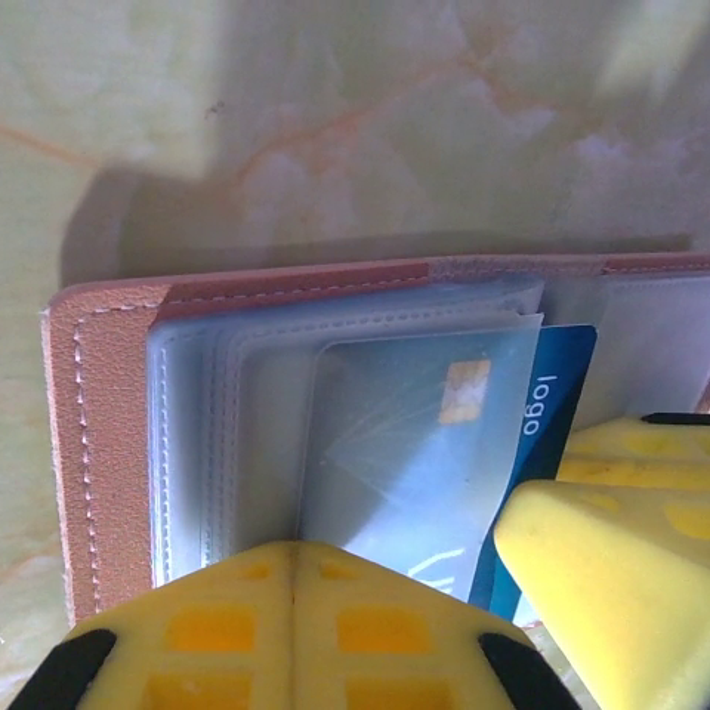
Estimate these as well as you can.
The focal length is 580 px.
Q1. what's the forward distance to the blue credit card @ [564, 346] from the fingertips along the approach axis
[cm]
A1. about 1.8 cm

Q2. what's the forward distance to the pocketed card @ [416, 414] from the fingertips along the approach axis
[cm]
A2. about 0.7 cm

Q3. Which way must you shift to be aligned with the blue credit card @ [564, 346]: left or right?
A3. right

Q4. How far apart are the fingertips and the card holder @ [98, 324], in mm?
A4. about 48 mm

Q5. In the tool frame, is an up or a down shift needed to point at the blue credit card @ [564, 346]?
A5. up

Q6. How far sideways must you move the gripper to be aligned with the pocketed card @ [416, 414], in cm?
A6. right by 1.9 cm

